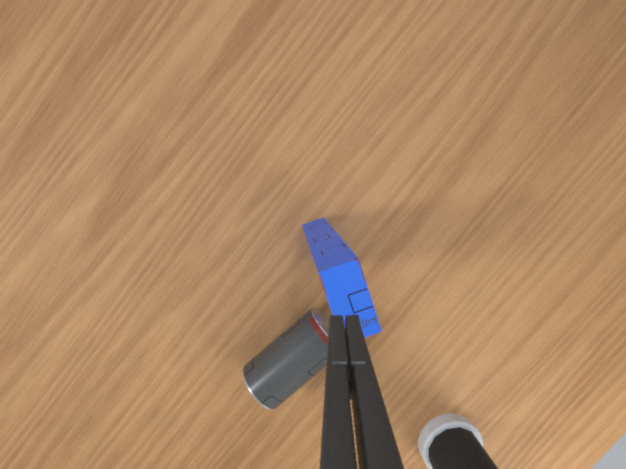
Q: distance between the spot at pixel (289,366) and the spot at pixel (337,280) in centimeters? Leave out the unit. 21.4
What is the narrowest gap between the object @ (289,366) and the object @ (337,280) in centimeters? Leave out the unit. 4.6
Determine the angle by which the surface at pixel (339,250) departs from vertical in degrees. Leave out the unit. 0
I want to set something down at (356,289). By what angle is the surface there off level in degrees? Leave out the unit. 0
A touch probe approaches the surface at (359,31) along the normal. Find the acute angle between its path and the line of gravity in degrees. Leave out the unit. 0
